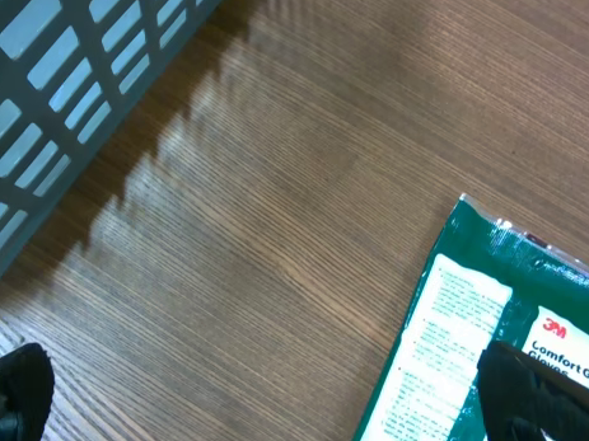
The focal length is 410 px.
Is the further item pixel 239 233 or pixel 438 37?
pixel 438 37

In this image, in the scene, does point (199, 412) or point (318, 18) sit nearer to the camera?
point (199, 412)

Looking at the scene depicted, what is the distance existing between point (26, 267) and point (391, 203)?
0.798 ft

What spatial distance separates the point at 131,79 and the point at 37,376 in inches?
7.95

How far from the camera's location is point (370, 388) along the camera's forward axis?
26.2cm

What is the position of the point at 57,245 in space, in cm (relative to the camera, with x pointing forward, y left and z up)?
(25.5, 15.2, -1.6)

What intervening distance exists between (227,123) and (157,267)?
110mm

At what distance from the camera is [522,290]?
10.93 inches

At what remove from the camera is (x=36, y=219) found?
9.41 inches

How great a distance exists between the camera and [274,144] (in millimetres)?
289

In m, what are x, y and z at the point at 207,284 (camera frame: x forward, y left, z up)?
(0.263, 0.056, -0.041)

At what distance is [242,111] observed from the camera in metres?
0.29

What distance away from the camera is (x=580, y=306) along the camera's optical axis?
283 millimetres

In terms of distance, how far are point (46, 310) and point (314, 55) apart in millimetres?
254

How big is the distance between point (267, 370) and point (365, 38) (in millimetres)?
250

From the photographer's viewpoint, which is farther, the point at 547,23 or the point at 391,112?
the point at 547,23

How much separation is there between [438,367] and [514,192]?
13.9 cm

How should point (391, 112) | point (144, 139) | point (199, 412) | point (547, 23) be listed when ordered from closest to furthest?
point (199, 412) < point (144, 139) < point (391, 112) < point (547, 23)

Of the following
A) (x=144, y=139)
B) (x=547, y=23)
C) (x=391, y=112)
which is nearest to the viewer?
(x=144, y=139)

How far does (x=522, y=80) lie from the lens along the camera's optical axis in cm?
32.7

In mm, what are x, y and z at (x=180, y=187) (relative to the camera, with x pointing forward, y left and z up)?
(274, 77, 22)

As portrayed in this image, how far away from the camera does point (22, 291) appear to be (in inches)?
9.71

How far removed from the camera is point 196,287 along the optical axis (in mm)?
261
